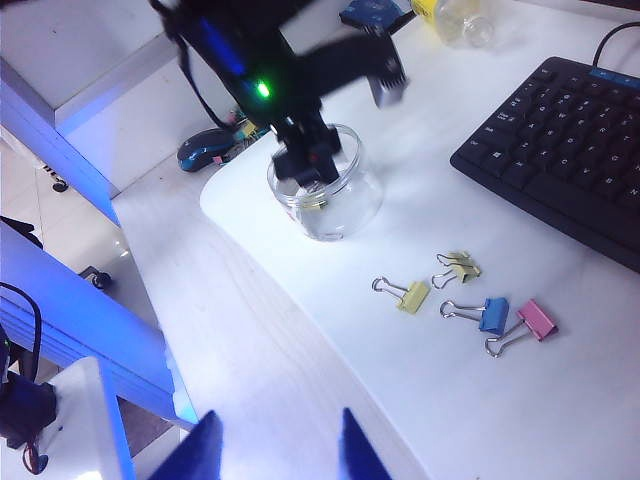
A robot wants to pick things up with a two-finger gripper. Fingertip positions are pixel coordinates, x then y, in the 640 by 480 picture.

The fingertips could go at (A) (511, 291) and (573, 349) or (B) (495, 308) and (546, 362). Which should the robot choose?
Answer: A

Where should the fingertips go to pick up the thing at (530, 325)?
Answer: [[510, 286], [573, 361]]

